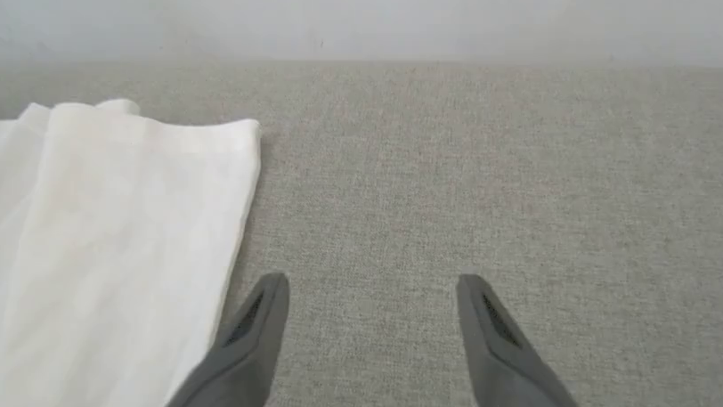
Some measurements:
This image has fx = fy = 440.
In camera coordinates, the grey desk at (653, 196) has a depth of 0.204 m.
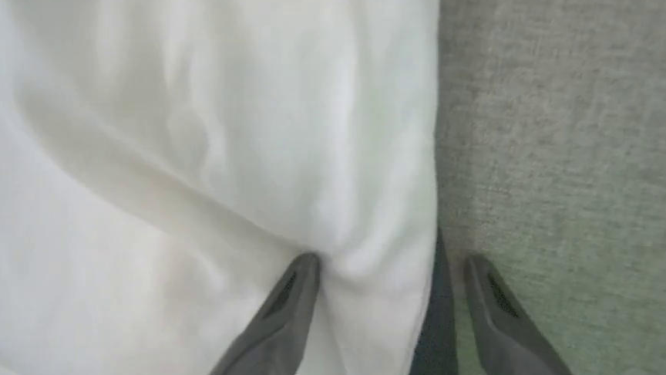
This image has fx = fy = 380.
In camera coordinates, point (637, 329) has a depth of 0.079 m.
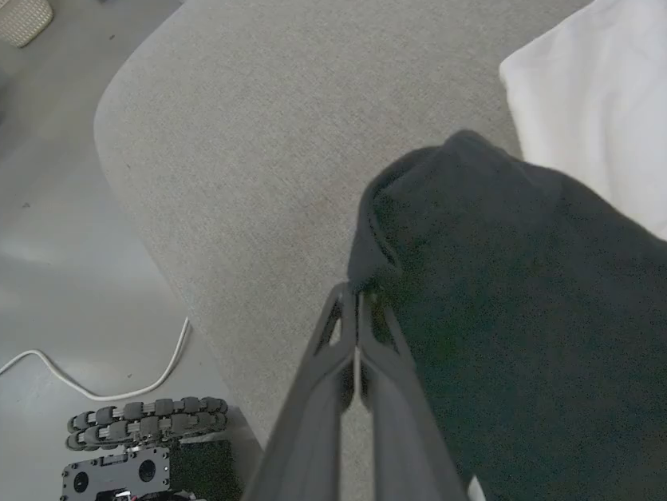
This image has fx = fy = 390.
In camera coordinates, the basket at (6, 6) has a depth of 1.040 m.
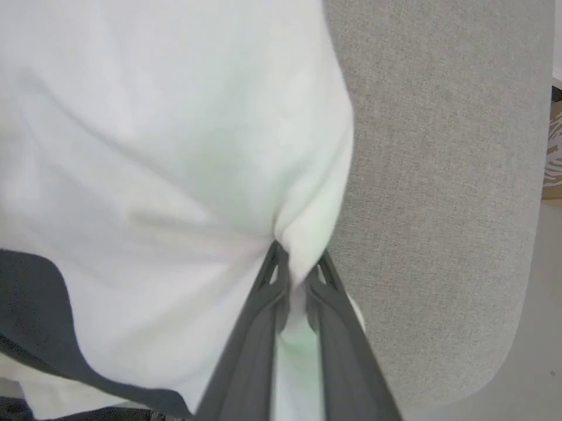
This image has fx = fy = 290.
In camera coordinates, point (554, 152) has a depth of 0.596 m.
